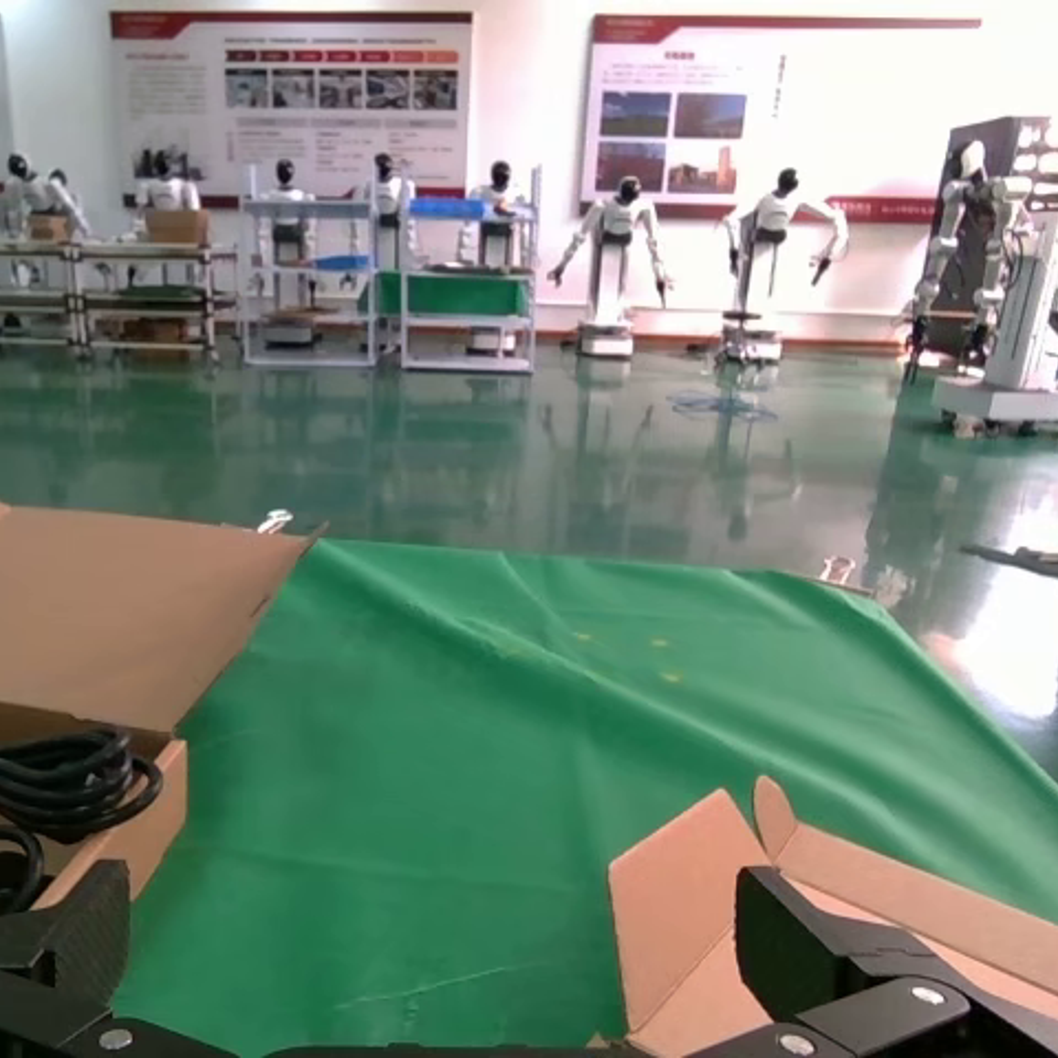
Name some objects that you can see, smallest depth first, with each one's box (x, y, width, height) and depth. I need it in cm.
white humanoid robot: [350, 152, 69, 119]; 448.4 cm
white humanoid robot: [456, 161, 73, 194]; 456.1 cm
white humanoid robot: [721, 168, 128, 196]; 459.8 cm
small brown cardboard box: [145, 209, 64, 38]; 463.5 cm
white humanoid robot: [549, 176, 123, 181]; 468.9 cm
wall poster board: [582, 15, 397, 210]; 471.1 cm
white metal shelf rack: [397, 168, 145, 207]; 483.0 cm
white humanoid robot: [137, 150, 64, 75]; 484.1 cm
white humanoid robot: [258, 159, 59, 187]; 488.8 cm
small brown cardboard box: [29, 214, 42, 28]; 493.6 cm
white metal shelf rack: [236, 168, 143, 200]; 501.4 cm
wall poster board: [110, 11, 362, 194]; 508.0 cm

